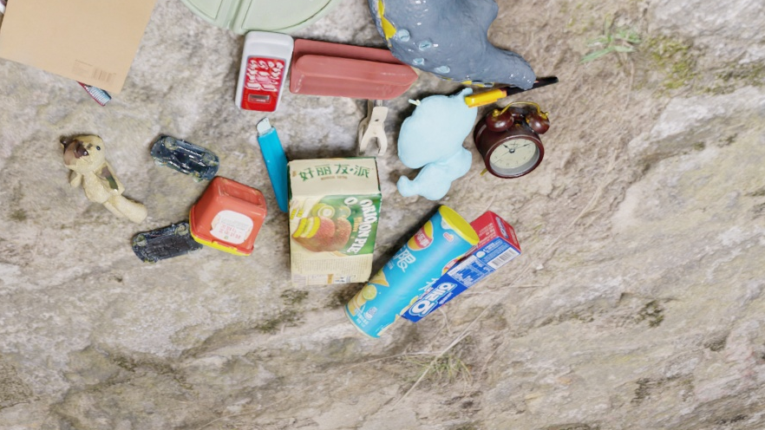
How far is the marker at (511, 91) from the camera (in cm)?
97.0
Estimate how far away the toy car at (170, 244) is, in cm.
113.1
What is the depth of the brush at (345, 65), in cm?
92.2
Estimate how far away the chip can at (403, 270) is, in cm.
113.1
